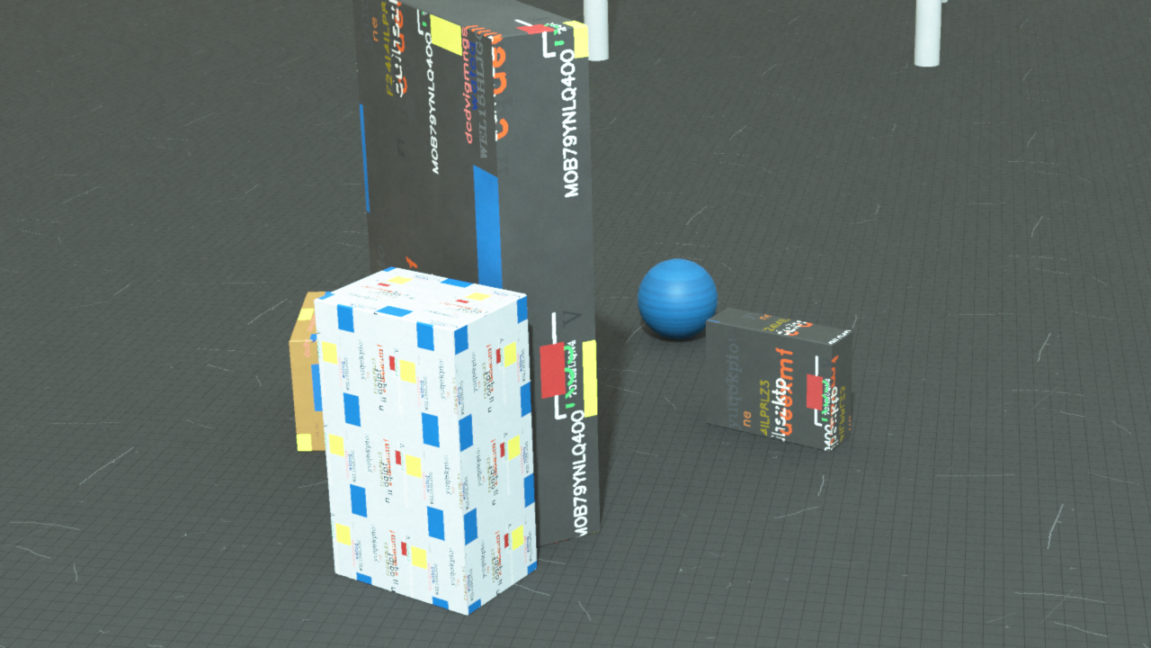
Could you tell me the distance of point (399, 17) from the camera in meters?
1.064

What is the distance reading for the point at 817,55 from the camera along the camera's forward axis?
2.235 m

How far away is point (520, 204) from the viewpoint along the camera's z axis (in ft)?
3.264

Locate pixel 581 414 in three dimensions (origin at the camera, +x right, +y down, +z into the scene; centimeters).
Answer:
(0.3, 4.9, 105.1)

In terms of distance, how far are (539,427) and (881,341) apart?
0.392 meters

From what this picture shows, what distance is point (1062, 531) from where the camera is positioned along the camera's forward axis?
3.497 ft

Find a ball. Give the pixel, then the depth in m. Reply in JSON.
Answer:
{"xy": [677, 299], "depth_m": 1.333}

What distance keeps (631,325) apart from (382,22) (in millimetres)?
383

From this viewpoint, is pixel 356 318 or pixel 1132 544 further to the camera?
pixel 1132 544

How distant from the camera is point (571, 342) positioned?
1.034 metres

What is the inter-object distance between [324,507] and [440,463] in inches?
6.81

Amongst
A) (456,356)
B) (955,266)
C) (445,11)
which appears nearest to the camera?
(456,356)

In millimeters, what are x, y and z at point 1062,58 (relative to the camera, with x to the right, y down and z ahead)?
(552, -300, 2182)

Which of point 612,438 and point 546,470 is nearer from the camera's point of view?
point 546,470

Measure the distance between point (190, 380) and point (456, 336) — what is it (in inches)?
16.88

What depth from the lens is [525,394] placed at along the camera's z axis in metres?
1.001

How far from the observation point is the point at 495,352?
972 millimetres

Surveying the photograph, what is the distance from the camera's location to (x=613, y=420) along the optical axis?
1.230m
